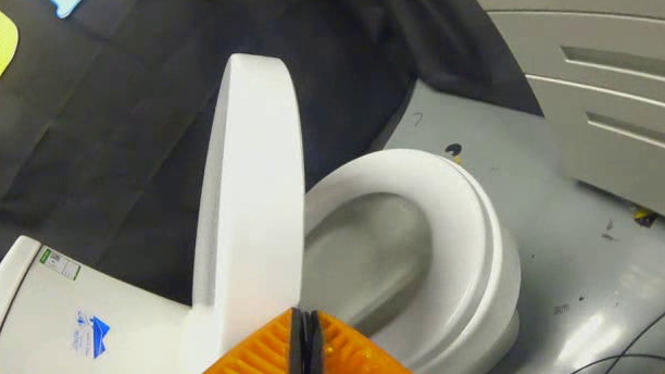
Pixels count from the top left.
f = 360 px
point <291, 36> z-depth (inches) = 39.0
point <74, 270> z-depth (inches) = 15.9
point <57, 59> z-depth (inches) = 29.7
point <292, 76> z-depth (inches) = 40.5
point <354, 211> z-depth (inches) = 17.1
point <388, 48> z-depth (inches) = 43.5
